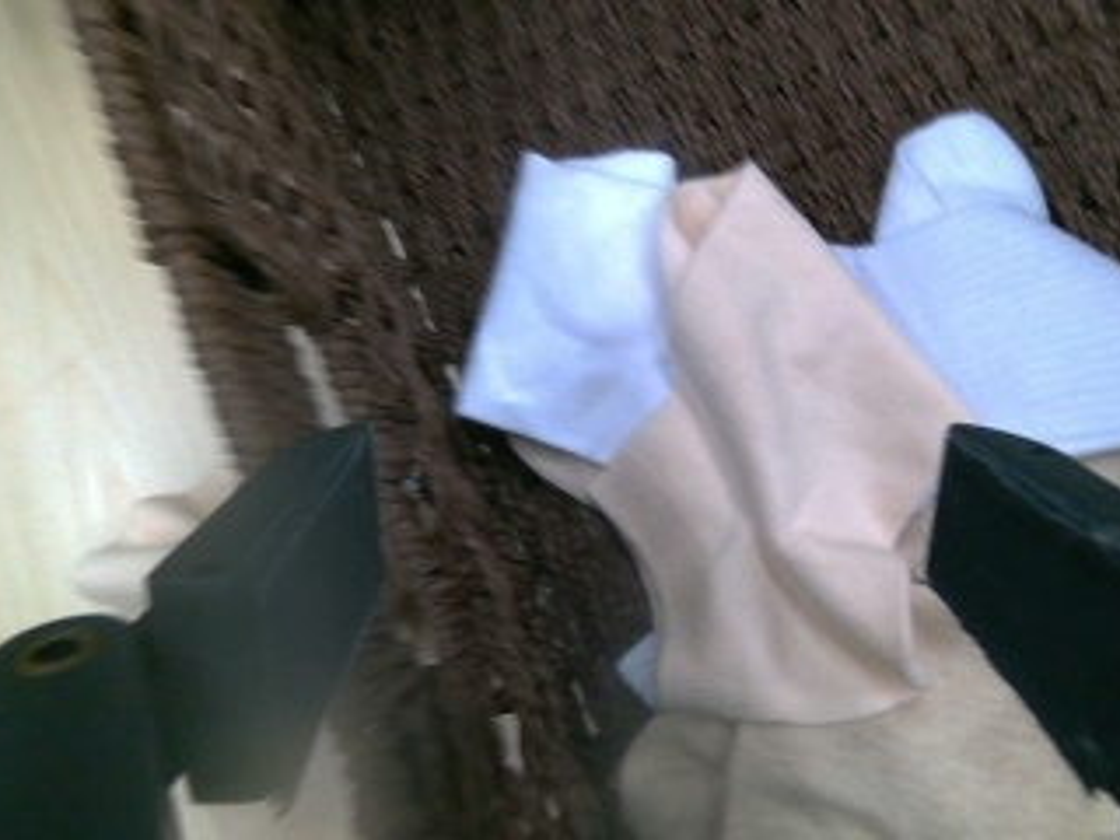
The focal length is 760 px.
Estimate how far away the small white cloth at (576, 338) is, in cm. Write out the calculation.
Physical size: about 8.8 cm
Edges: (548, 442), (629, 153)
Size in the image = sqrt((629 - 548)^2 + (442 - 153)^2) = 300 px
Depth = focal length * physical size / size in the image = 760 * 8.8 / 300 = 22.3 cm
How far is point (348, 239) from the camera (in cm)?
18.8
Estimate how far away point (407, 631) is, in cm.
13.6
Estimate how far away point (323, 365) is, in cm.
16.9
